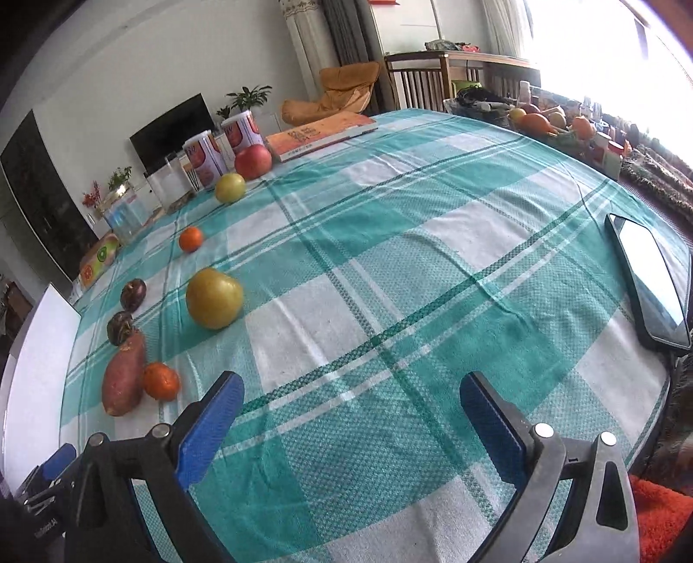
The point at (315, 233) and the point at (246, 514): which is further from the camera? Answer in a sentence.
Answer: Of the point at (315, 233) and the point at (246, 514), the camera is farther from the point at (315, 233).
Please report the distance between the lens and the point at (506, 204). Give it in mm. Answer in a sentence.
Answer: Along the camera's viewing axis, the point at (506, 204) is 225 millimetres out.
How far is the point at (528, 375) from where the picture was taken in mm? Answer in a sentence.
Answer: Along the camera's viewing axis, the point at (528, 375) is 124 millimetres out.
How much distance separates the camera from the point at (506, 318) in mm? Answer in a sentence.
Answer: From the viewpoint of this photo, the point at (506, 318) is 150 millimetres away.
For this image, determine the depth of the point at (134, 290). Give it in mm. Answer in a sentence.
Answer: Relative to the camera, the point at (134, 290) sits at a depth of 250 millimetres.
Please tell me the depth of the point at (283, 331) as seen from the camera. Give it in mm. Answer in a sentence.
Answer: Along the camera's viewing axis, the point at (283, 331) is 186 millimetres out.
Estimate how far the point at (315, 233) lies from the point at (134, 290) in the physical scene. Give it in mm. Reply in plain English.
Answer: Straight-line distance, the point at (134, 290) to the point at (315, 233): 240 millimetres.
